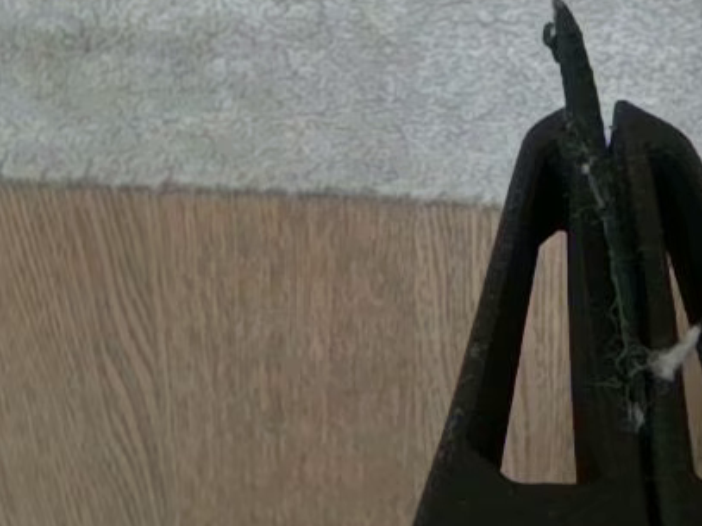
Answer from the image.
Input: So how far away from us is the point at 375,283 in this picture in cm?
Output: 54.2 centimetres.
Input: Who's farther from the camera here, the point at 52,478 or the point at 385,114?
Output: The point at 52,478.
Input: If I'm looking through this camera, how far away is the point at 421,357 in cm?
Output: 55.8 centimetres.
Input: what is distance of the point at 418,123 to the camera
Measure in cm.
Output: 48.9 centimetres.
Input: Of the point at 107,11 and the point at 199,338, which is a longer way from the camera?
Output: The point at 199,338.
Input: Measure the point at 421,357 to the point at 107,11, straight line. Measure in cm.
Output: 21.8 centimetres.
